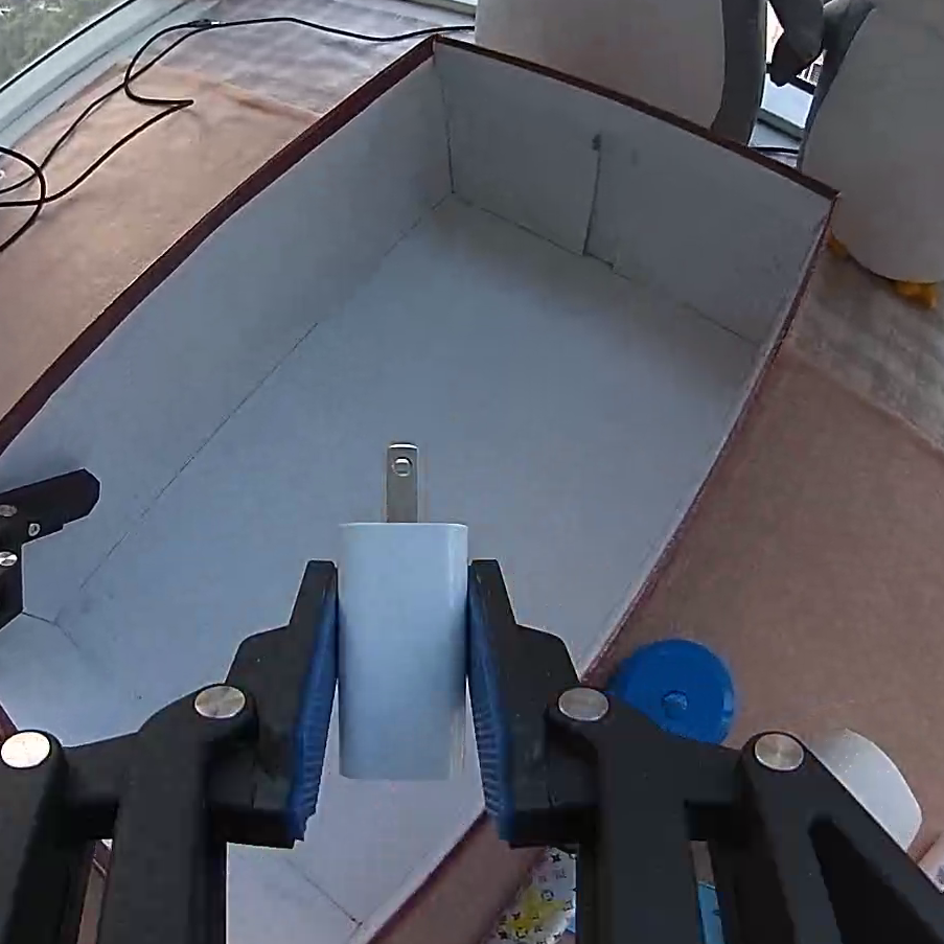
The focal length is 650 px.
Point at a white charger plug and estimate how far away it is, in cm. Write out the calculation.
Location: (404, 650)
Endpoints: (339, 610), (465, 613)
Span in the image = √((465 - 339)² + (613 - 610)²) = 126 px
True span ≈ 2.1 cm
Depth = focal length · true span / span in the image = 650 · 2.1 / 126 = 10.8 cm
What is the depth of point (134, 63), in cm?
47.9
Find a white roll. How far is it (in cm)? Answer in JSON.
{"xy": [869, 786], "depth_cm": 14.2}
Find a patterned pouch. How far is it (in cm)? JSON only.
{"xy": [524, 933], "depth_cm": 16.8}
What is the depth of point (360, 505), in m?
0.266
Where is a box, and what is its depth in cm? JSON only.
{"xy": [398, 316], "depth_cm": 31.0}
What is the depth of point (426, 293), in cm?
31.5
